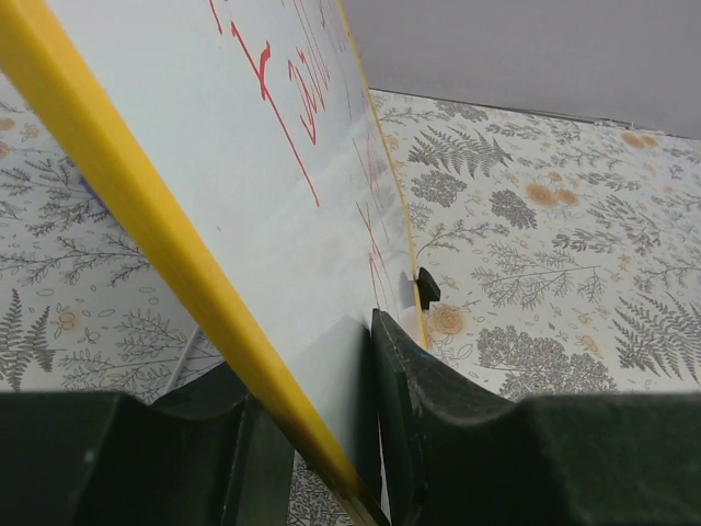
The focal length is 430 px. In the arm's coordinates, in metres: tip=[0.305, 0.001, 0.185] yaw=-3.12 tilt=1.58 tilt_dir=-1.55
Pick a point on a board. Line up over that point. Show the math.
Board: at (217, 119)
Going straight down, the gripper lands at: (280, 458)
Offset right in the image ≈ -0.039 m
Offset up in the image ≈ -0.012 m (as if seen from straight overhead; perspective puts the point's pixel above the landing spot)
Image right, in the arm's axes = (cos(yaw), sin(yaw)) = (cos(-3.12), sin(-3.12)) = (-1.000, -0.022)
Image up, in the arm's axes = (-sin(yaw), cos(yaw)) = (0.022, -1.000)
Move = offset right * image right + offset up * image up = -0.039 * (-1.000, -0.022) + (-0.012) * (0.022, -1.000) = (0.039, 0.013) m
Goal = tip + move = (0.305, 0.001) + (0.039, 0.013) = (0.344, 0.014) m
Length of the move = sqrt(0.039^2 + 0.013^2) = 0.041 m
Already lined up (within 0.02 m)? 0.041 >= 0.02, so no
